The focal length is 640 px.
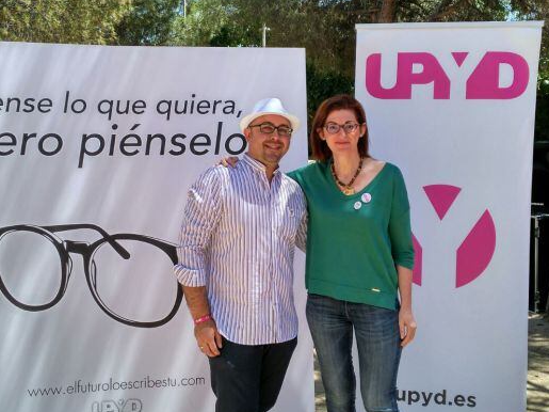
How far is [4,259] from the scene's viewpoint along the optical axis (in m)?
2.85

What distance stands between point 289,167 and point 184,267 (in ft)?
3.22

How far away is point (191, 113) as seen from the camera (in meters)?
3.01

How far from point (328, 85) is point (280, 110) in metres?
17.9

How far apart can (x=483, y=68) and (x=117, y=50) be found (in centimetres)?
168

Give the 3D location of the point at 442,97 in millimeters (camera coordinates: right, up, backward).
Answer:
(778, 501, -2982)

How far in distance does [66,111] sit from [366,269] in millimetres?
1542

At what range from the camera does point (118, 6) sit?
986 cm

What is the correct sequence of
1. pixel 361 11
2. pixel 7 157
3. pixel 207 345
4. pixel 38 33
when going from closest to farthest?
1. pixel 207 345
2. pixel 7 157
3. pixel 38 33
4. pixel 361 11

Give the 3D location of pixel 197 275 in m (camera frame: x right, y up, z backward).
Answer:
(-0.27, -0.24, -2.26)

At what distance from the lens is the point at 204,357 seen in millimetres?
3070

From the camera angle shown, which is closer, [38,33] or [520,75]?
[520,75]

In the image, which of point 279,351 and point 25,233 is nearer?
point 279,351

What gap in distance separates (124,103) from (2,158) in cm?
59

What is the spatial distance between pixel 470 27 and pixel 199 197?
5.10ft

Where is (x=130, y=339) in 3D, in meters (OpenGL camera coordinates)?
(-0.67, -0.62, -2.99)

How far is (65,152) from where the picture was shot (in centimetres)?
290

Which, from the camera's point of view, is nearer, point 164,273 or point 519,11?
point 164,273

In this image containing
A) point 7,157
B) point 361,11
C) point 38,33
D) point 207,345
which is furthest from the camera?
point 361,11

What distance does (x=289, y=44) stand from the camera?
455 inches

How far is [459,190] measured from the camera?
3.01 meters

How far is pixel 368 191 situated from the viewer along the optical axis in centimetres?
235

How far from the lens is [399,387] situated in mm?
3140
